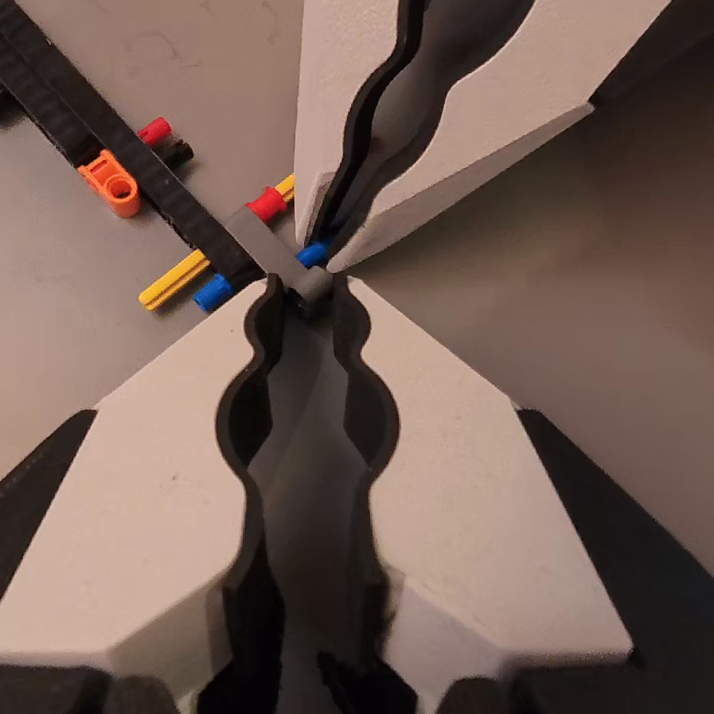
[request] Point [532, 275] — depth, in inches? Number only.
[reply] 6.5
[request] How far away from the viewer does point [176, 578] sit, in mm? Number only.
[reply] 69
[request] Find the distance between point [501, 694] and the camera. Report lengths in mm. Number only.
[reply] 61
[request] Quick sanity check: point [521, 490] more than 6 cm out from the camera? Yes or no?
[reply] Yes.
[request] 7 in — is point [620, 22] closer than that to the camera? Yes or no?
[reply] Yes.
